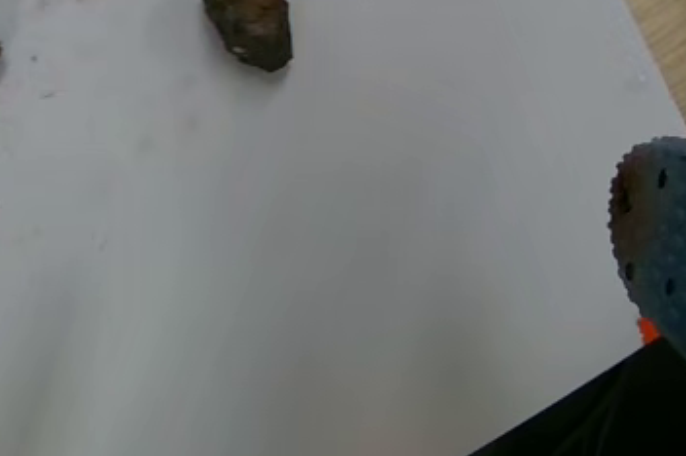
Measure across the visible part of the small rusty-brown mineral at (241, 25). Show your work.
Actual span ≈ 1.7 cm
Edge pixels: (217, 28), (287, 20)
Apparent span = √((287 − 217)² + (28 − 20)²) = 70 px
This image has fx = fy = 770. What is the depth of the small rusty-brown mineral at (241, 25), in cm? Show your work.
Depth = focal length × actual span ÷ apparent span = 770 × 1.7 ÷ 70 = 18.7 cm
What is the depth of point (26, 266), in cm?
20.7
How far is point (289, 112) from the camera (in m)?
0.211
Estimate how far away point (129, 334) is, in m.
0.212
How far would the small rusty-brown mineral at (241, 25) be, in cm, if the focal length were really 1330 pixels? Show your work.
Depth = focal length × actual span ÷ apparent span = 1330 × 1.7 ÷ 70 = 32.3 cm
